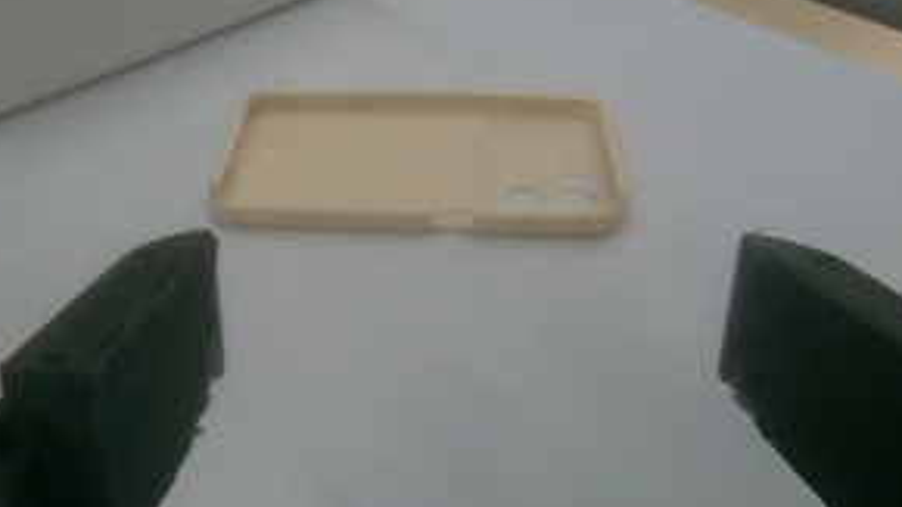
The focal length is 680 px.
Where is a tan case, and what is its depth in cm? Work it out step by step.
Location: (421, 163)
Opposite edges: (222, 164), (620, 164)
Span in pixels = 620 - 222 = 398 px
True span ~ 17.1 cm
Depth = focal length * true span / span in pixels = 680 * 17.1 / 398 = 29.2 cm
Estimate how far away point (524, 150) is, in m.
0.299
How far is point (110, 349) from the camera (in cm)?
6.8
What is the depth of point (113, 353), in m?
0.068
